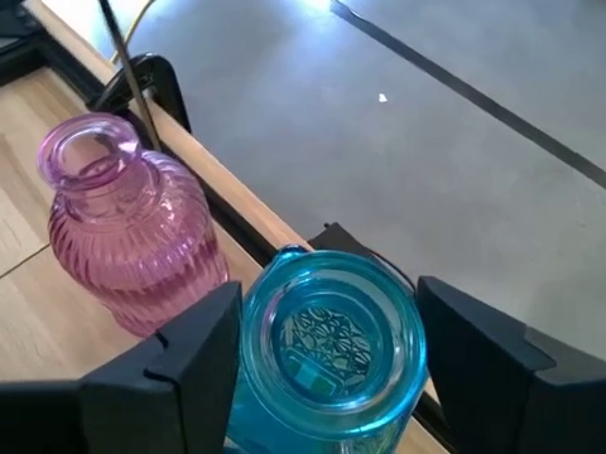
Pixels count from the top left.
For this photo, is point 511,25 or point 419,116 closer to the camera?
A) point 419,116
B) point 511,25
A
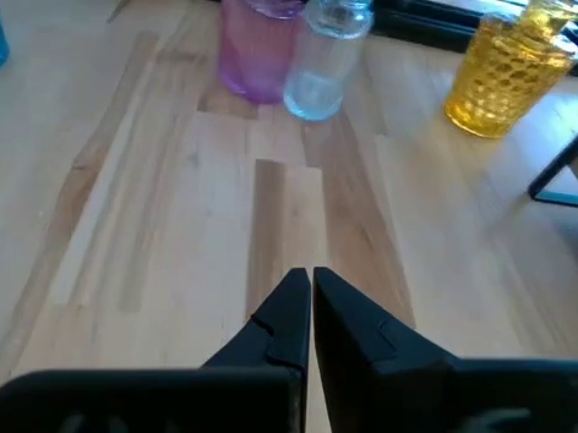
For this photo, is point 27,144 or point 343,82 closer to the camera?
A) point 27,144
B) point 343,82
A
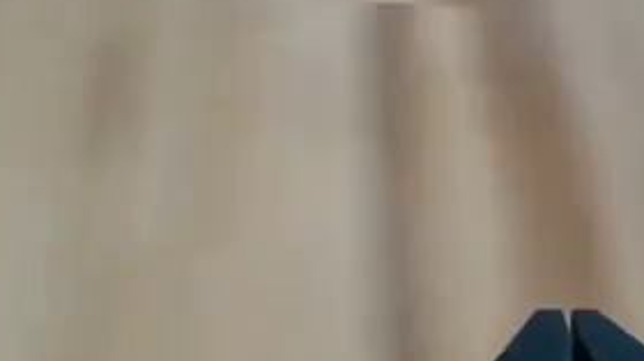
For this photo, is point 210,244 or point 564,1 closer to the camera?
A) point 564,1
B) point 210,244
B
